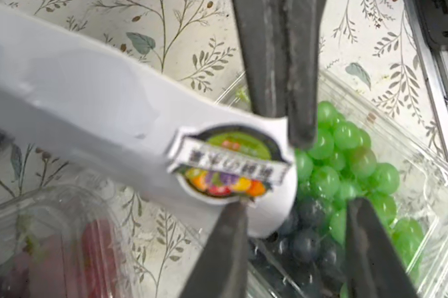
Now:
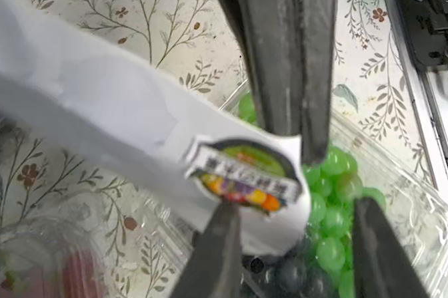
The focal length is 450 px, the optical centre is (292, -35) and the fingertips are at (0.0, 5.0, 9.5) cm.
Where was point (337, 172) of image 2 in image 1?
[350, 146]
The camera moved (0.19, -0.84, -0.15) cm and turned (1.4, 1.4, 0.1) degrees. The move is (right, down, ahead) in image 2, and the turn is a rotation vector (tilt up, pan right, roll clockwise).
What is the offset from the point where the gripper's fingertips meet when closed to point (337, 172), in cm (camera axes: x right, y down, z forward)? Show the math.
Same point in image 1: (350, 146)
Lens distortion: small, but non-square pixels can throw off triangulation
Depth by eye ≈ 29.9 cm
Right of the camera ≈ 3.0 cm
Down from the camera ≈ 12.9 cm
From the fingertips = (right, down, depth) − fingertips = (3.0, 12.9, 29.9) − (0.0, 5.0, 9.5) = (3.0, 7.9, 20.4) cm
Between the fingers? no
